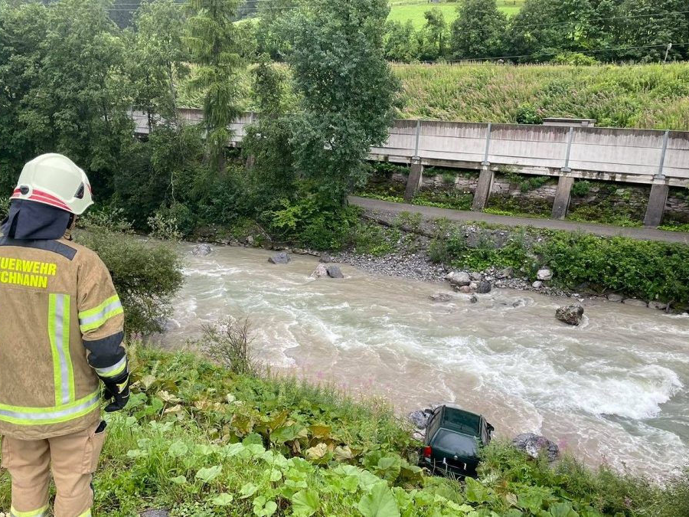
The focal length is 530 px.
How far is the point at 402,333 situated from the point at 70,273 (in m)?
12.5

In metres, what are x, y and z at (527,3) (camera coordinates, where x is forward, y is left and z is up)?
(36.12, -12.43, 17.37)

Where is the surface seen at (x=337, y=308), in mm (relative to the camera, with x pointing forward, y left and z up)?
(16358, 231, -1550)

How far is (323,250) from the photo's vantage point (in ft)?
73.8

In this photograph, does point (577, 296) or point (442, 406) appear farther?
point (577, 296)

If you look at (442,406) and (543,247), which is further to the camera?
(543,247)

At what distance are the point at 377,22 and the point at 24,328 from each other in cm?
1954

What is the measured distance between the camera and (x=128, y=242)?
1235 cm

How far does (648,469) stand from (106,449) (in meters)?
9.37

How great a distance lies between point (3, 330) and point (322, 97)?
19.3m

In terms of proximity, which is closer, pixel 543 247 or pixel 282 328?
pixel 282 328

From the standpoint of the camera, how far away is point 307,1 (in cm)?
2135

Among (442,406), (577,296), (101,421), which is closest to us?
(101,421)

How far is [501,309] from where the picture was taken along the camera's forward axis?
16.9 meters

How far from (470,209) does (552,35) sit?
19.0 m

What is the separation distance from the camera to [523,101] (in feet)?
96.8

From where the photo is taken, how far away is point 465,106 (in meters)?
30.2

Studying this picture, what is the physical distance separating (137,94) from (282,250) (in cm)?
930

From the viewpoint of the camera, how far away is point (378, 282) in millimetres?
19285

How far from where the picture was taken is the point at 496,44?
35.8m

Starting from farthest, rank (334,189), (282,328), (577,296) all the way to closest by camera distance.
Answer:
(334,189), (577,296), (282,328)

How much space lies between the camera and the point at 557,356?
1373 cm

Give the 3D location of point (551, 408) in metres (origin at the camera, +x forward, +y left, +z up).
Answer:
(11.40, -4.45, -3.23)
